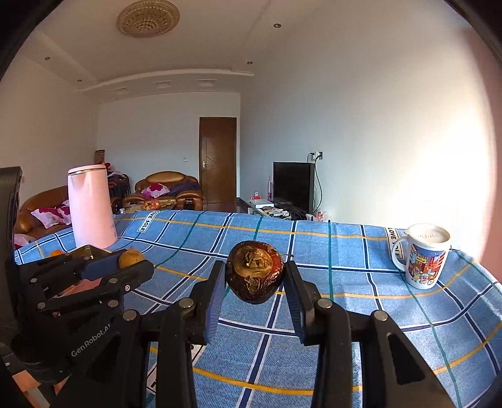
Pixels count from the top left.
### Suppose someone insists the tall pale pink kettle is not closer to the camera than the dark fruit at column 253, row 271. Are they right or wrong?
right

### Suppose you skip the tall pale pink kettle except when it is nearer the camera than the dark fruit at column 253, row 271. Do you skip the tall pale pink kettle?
yes

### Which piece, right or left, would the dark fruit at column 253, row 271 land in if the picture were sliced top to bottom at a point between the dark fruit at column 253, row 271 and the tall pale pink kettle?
right

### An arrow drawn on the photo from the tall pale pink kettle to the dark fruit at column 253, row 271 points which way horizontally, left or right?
right

